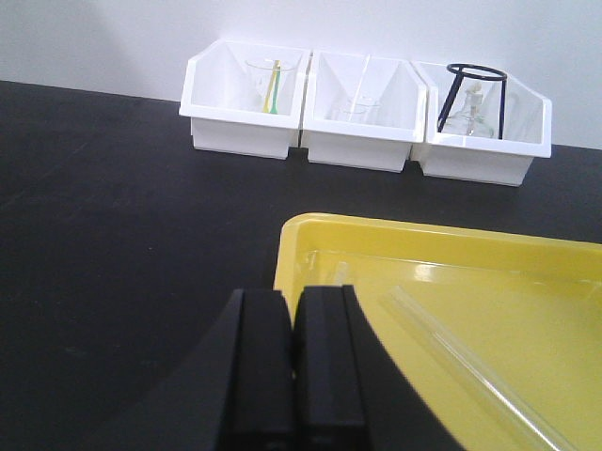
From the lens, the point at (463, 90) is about 64.1 centimeters away.
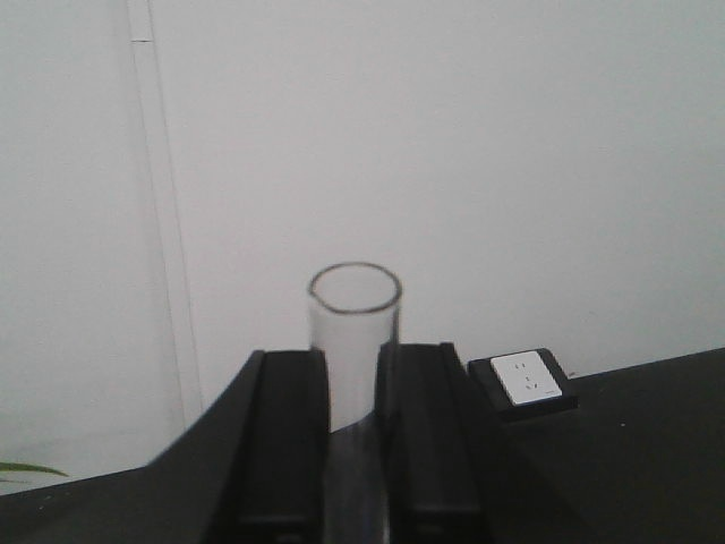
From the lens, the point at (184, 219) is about 73.4 centimeters away.
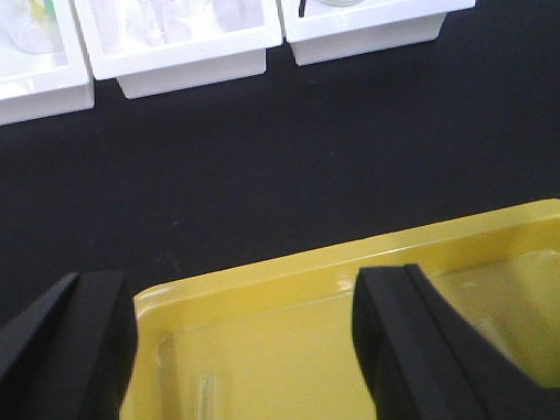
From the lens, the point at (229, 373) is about 35.6 centimeters away.
